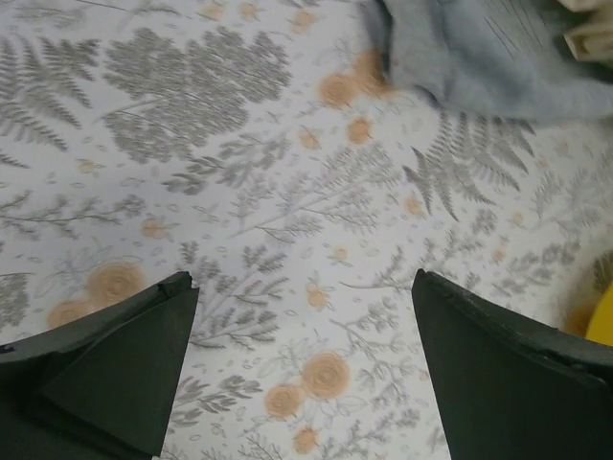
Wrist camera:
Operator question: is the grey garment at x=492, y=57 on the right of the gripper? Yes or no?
Yes
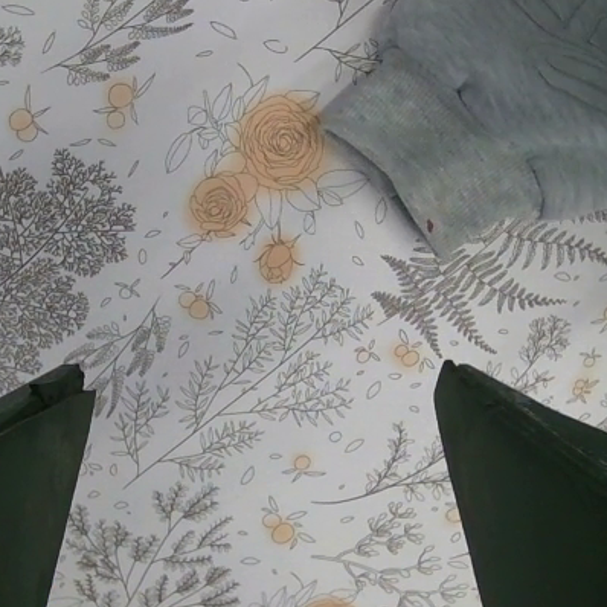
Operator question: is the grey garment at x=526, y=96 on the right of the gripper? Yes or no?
Yes
